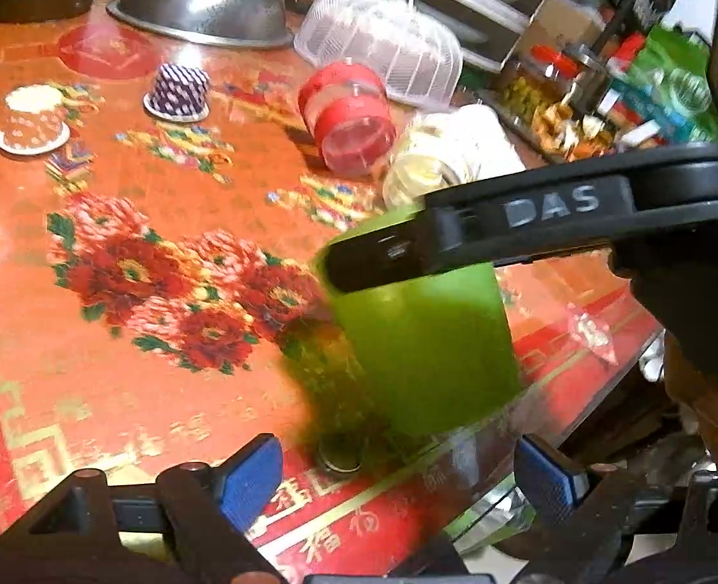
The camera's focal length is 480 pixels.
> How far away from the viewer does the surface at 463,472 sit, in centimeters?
21.1 cm.
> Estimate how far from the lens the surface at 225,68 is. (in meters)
0.436 m.
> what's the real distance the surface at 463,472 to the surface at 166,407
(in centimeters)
13.6 cm.
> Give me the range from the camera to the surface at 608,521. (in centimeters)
7.1 cm.
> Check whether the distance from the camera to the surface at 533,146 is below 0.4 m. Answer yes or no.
No.
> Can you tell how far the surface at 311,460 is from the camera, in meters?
0.186 m.
